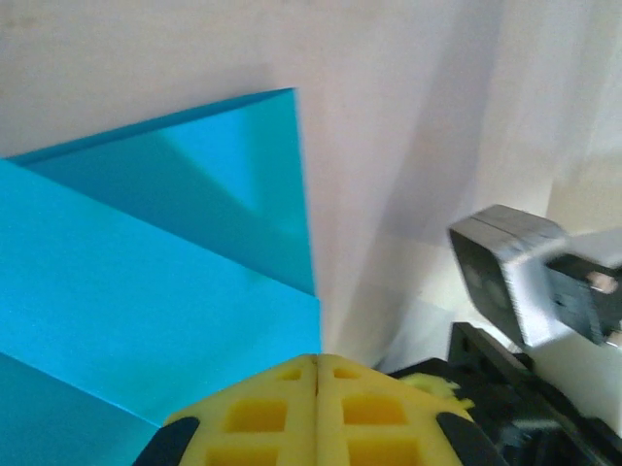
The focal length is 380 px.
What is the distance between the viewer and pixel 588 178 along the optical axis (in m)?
0.54

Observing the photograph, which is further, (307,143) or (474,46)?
(474,46)

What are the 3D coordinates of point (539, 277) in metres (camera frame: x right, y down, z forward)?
(0.071, 0.014, 0.118)

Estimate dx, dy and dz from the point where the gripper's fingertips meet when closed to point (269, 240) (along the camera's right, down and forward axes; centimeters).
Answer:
(-1.3, -3.3, 0.9)

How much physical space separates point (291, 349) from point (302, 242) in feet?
0.12

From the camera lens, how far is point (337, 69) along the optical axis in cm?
11.1

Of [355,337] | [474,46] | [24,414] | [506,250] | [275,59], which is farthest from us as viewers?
[474,46]

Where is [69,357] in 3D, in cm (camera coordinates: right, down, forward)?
(-4.4, 2.3, 6.9)

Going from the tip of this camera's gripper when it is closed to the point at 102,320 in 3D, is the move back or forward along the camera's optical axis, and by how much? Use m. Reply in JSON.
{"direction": "back", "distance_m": 0.022}

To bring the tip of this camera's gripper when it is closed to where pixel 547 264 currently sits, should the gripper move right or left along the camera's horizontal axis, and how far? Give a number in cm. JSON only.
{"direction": "right", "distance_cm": 7.0}

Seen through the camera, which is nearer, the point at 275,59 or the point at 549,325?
the point at 275,59

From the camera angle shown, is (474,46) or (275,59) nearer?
(275,59)

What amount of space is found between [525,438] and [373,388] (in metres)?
0.09

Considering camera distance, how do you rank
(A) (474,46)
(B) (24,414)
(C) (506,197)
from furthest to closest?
(C) (506,197), (A) (474,46), (B) (24,414)

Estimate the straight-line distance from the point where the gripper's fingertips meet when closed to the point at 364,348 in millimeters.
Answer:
80

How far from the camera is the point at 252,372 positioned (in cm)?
10.9

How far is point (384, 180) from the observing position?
0.485 feet

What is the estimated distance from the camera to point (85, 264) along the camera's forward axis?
0.07 metres

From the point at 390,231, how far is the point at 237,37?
0.336 feet

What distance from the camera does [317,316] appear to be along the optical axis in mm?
128

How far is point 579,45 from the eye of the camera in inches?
17.09

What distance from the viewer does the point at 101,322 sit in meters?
0.07

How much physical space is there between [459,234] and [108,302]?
0.12 metres

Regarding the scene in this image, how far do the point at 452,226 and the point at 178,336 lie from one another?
111mm

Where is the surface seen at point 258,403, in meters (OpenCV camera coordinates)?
(-0.010, 0.032, 0.072)

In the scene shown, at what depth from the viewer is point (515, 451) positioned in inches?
5.00

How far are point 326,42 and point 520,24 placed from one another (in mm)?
206
